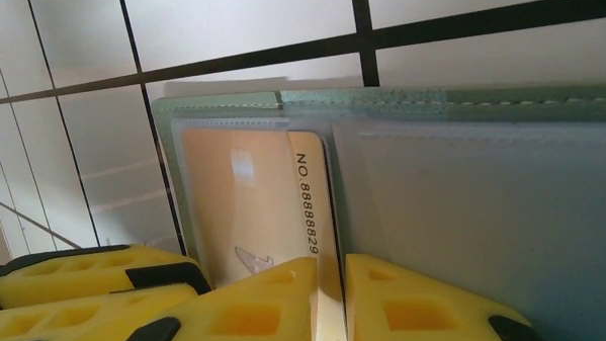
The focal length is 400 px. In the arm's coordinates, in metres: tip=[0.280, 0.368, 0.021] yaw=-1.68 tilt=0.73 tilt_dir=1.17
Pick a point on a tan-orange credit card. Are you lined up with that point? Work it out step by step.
Tan-orange credit card: at (259, 197)
Going straight down, the gripper lands at: (336, 273)
Error right in the image ≈ -0.025 m
Error up in the image ≈ 0.012 m
Image right, in the arm's axes = (cos(yaw), sin(yaw)) = (cos(-1.68), sin(-1.68)) = (-0.109, -0.994)
Image up, in the arm's axes = (-sin(yaw), cos(yaw)) = (0.994, -0.109)
Move = error right × image right + error up × image up = -0.025 × (-0.109, -0.994) + 0.012 × (0.994, -0.109) = (0.015, 0.024) m
New position = tip + move = (0.280, 0.368) + (0.015, 0.024) = (0.295, 0.392) m
Distance to move = √(0.015² + 0.024²) = 0.028 m
Lined up (within 0.02 m)? 0.028 ≥ 0.02, so no
